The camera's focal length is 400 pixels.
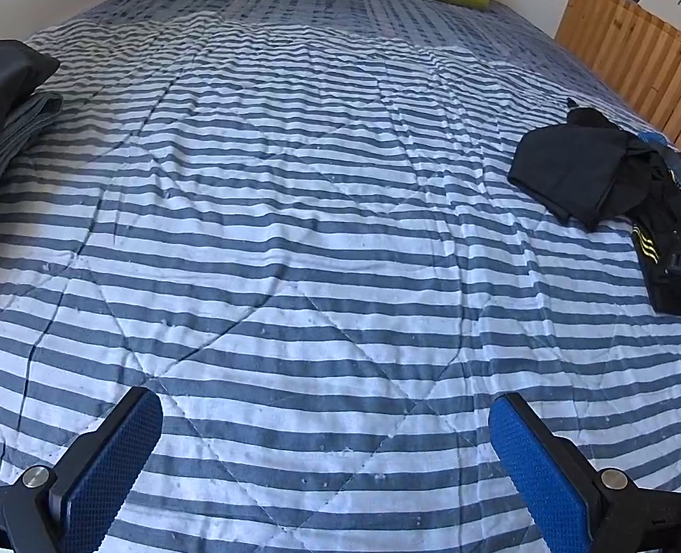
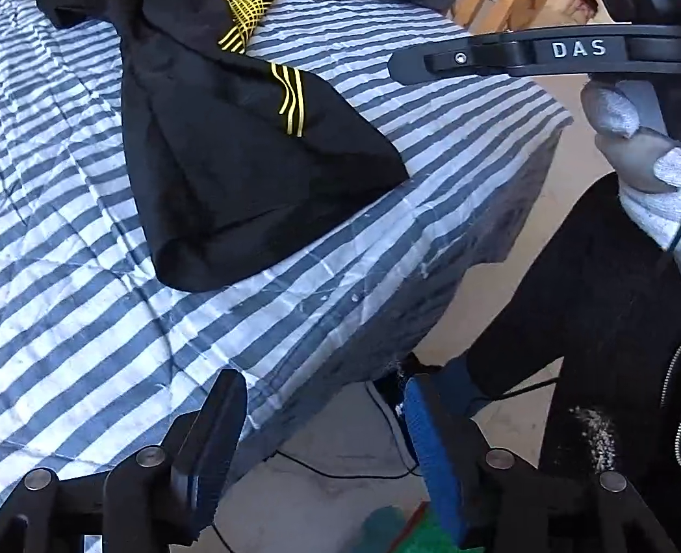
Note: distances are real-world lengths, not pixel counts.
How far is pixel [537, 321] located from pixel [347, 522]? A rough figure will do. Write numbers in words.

Four hundred twenty-four millimetres

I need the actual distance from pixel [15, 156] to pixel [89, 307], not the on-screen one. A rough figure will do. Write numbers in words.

One hundred forty-two millimetres

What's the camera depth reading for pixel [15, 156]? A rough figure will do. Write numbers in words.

Two hundred four millimetres

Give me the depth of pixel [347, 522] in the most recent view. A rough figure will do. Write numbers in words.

Five hundred fifty-nine millimetres

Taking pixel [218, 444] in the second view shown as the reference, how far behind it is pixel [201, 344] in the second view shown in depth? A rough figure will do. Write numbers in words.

Ninety-seven millimetres

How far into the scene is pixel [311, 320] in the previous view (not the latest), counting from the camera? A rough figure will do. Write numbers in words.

Two hundred thirty-nine millimetres

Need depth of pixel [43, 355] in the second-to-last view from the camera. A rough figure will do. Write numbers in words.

One hundred eighty-seven millimetres

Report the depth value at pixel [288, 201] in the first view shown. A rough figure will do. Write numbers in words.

Two hundred ninety-eight millimetres

